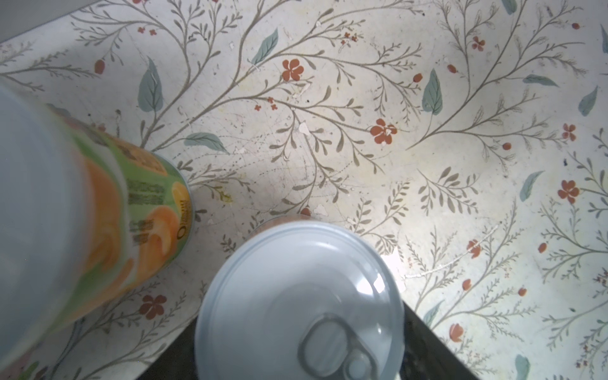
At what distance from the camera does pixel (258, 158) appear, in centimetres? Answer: It's roughly 13.9 cm from the lens.
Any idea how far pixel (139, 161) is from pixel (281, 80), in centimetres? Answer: About 9.8 cm apart.
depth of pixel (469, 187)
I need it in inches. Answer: About 6.3 in.
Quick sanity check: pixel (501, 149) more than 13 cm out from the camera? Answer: Yes
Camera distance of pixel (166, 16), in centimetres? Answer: I'd estimate 13.7 cm.
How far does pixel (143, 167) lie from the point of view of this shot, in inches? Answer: It's about 3.5 in away.
